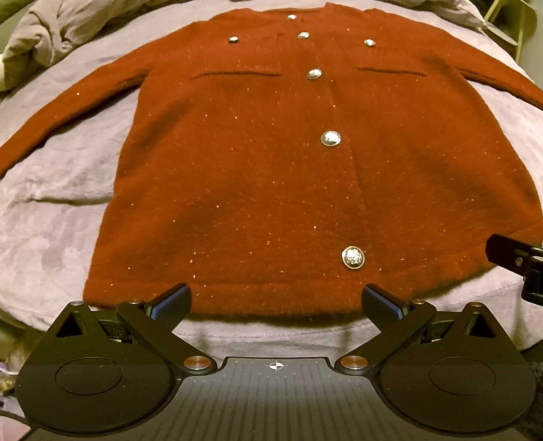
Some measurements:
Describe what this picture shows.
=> A rust-orange buttoned top is spread out on a pale, wrinkled cloth, with two black gripper fingers reaching in from the bottom.
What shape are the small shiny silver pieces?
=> They are round.
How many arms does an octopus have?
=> An octopus has eight arms.
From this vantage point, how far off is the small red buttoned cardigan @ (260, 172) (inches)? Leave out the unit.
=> 8.6
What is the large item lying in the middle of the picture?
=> It is a rust-orange long-sleeved garment with buttons down the front.
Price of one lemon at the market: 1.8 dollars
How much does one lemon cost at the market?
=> One lemon costs 1.8 dollars.
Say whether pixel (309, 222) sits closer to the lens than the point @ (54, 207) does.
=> yes
